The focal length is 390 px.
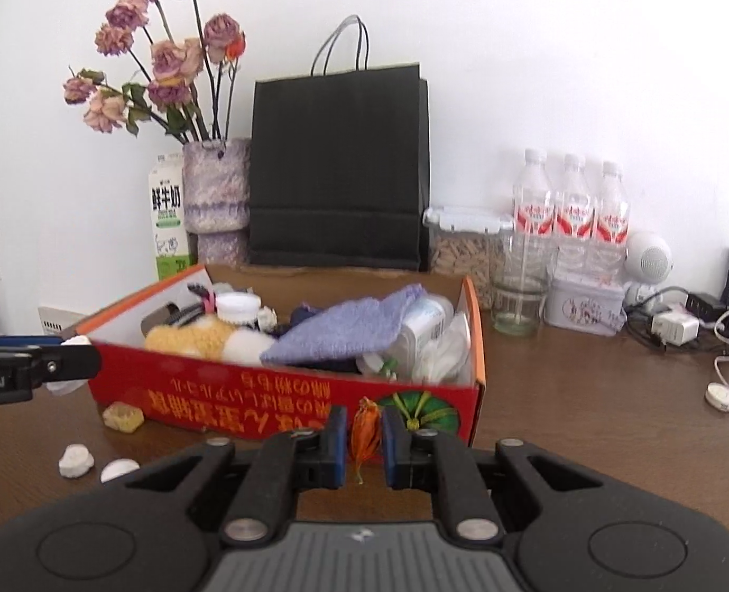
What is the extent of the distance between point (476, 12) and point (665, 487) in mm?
650

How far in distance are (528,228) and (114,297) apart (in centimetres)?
93.0

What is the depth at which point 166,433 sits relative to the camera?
26.4 centimetres

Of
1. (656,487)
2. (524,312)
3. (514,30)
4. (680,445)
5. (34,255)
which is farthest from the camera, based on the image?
(34,255)

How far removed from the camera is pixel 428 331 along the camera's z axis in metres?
0.323

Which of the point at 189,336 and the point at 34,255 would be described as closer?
the point at 189,336

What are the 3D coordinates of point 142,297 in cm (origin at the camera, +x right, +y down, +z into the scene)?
(-23.0, -0.1, 36.4)

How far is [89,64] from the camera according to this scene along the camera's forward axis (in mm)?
674

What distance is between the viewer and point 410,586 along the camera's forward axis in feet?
0.134

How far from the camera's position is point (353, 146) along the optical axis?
49.5 centimetres

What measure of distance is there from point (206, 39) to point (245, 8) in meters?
0.231

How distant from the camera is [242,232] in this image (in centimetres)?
60.5

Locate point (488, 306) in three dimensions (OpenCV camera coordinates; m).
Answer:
(0.167, 0.012, 0.511)

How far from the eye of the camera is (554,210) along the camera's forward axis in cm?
50.7

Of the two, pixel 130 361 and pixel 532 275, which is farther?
pixel 532 275

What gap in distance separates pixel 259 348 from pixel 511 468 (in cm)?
26.2

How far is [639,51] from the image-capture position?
421 millimetres

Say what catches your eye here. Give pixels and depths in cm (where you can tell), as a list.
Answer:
- yellow block (123,417): 26.3 cm
- table (600,405): 29.7 cm
- small orange tassel (365,431)
